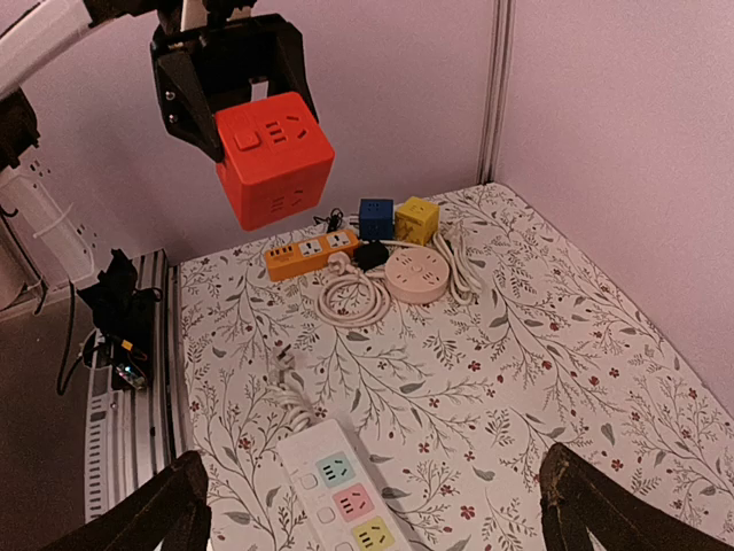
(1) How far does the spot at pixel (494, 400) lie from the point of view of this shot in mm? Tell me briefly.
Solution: Roughly 463 mm.
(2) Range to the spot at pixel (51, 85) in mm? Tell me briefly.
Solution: About 431 mm from the camera.
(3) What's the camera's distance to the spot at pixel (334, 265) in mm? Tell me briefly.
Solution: Its depth is about 633 mm.
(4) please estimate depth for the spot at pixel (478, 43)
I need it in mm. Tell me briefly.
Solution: I'd estimate 663 mm.
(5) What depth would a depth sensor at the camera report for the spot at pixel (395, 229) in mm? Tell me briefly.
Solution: The depth is 694 mm.
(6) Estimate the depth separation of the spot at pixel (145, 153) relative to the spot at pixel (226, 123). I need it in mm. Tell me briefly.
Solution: The spot at pixel (145, 153) is 373 mm farther back.
